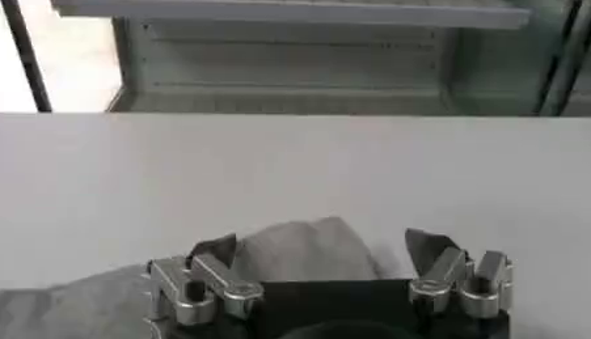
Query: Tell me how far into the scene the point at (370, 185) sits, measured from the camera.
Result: 268 millimeters
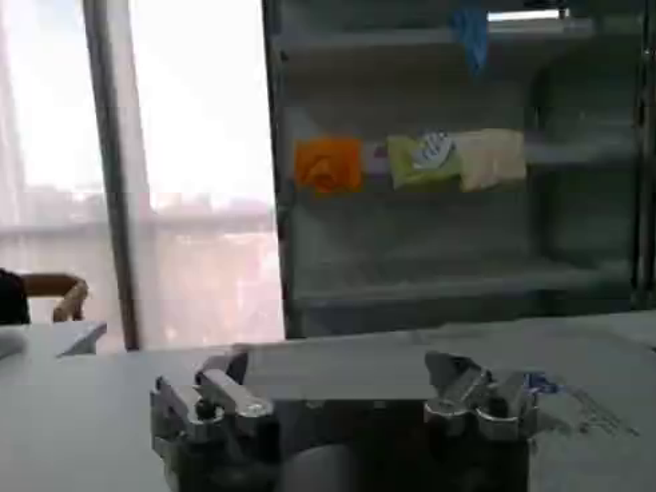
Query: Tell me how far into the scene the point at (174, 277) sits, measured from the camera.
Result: 1851 millimeters
